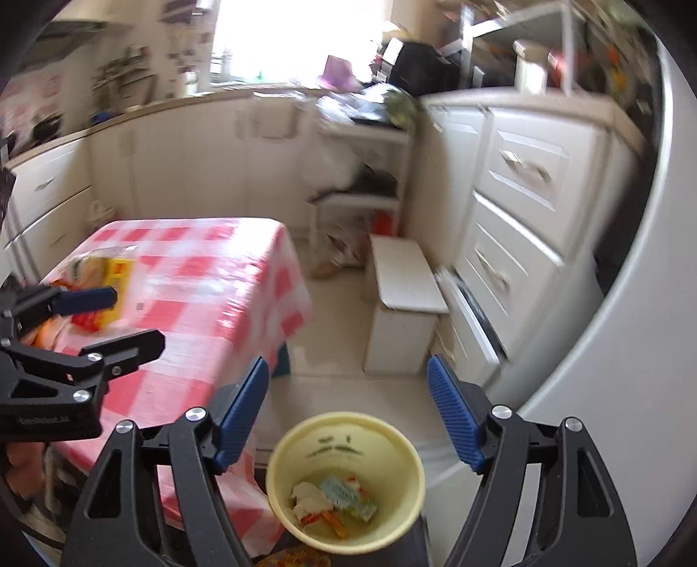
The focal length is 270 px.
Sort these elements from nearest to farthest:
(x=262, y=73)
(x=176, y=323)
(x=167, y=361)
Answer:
(x=167, y=361), (x=176, y=323), (x=262, y=73)

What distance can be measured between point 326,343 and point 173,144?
3.967 feet

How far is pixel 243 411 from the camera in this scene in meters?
0.082

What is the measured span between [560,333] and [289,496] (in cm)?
60.4

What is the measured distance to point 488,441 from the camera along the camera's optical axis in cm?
6.5

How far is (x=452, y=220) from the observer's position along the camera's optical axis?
0.690m

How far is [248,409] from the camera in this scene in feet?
0.285

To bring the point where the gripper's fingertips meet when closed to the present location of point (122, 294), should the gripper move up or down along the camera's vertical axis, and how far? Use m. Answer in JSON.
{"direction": "up", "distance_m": 0.034}

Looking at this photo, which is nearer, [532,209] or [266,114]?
[532,209]

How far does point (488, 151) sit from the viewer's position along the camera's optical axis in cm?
48.9

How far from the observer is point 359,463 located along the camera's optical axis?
456mm

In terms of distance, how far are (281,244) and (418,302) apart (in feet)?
1.141

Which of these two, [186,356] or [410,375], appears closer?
[186,356]

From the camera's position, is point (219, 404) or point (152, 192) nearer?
point (219, 404)

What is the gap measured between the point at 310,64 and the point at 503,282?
157.6 centimetres

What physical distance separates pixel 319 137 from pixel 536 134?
74.5 centimetres

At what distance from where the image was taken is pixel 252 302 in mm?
321

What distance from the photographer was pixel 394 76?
2.927 ft

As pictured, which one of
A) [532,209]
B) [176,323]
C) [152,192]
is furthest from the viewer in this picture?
[152,192]

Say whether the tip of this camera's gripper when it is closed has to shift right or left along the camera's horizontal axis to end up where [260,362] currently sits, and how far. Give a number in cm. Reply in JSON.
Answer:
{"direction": "left", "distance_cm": 3.9}

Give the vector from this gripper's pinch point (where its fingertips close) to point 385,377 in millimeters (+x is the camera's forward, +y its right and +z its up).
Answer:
(616, 104, -209)

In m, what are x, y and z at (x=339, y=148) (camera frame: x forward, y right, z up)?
(0.887, -0.034, 0.527)

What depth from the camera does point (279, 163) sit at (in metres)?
1.093

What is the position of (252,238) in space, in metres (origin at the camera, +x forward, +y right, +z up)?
(0.434, -0.166, 0.092)

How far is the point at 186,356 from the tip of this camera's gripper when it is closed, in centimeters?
19.0

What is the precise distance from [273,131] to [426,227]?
0.722 metres

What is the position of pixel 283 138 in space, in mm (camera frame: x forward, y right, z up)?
(965, -272, 641)
